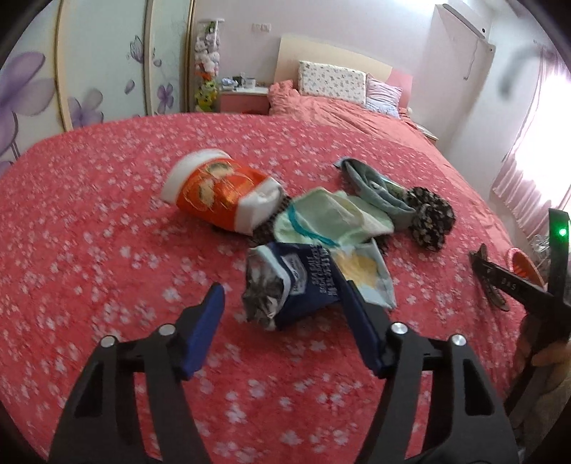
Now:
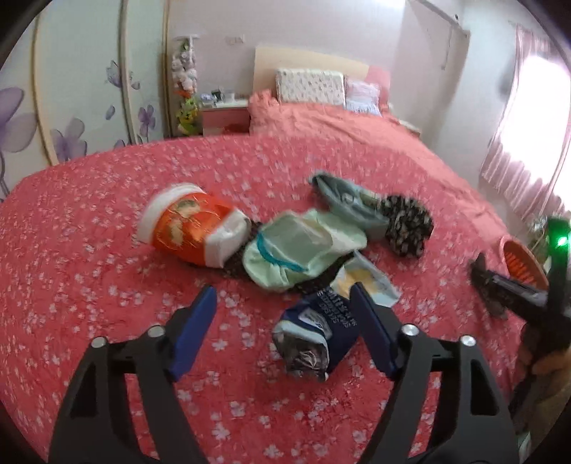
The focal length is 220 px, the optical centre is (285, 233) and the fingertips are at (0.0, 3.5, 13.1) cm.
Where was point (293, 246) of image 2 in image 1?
[324, 221]
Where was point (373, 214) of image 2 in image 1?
[400, 203]
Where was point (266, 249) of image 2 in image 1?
[297, 221]
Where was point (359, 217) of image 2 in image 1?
[386, 204]
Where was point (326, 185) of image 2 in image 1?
[355, 170]
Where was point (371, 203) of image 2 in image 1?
[396, 193]
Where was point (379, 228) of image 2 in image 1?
[405, 216]
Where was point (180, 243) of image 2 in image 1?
[210, 204]
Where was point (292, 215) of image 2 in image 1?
[324, 190]
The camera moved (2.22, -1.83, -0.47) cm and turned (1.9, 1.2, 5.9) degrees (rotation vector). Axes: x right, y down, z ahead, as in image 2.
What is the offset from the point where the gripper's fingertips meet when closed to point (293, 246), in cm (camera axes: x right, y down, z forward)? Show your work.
In image 1: (324, 221)
Lens distortion: small
Corrected for the turn = (324, 221) rotated by (-1.9, -1.2, -5.9) degrees = (318, 225)
Parallax in x = 318 - 293 = 25 px
Pixels from centre = 318 - 285 = 33 px
Depth = (focal length * move right - pixels from centre * move ahead) / parallax = (220 * 2.22 - 33 * (-0.47)) / 25 = (488.4 - (-15.51)) / 25 = 503.91 / 25 = 20.2 cm
Right of the camera = (x - centre x) * depth / focal length = (293 - 285) * 20.2 / 220 = 0.7 cm
Down from the camera = (y - centre y) * depth / focal length = (246 - 233) * 20.2 / 220 = 1.2 cm
Offset = (right, down, depth) - fingertips = (0.7, 1.2, 20.2) - (0.0, 3.5, 13.1) = (0.7, -2.3, 7.1) cm
Would closing now pinch that exact spot? no
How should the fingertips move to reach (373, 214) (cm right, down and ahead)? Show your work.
In image 1: (400, 203)
Lens distortion: too large to triangulate
Estimated depth: about 22.8 cm
Right of the camera: about 9.7 cm
Down from the camera: about -2.1 cm
Offset = (right, down, depth) - fingertips = (9.7, -2.1, 22.8) - (0.0, 3.5, 13.1) = (9.7, -5.6, 9.7) cm
Would closing now pinch that exact spot? no
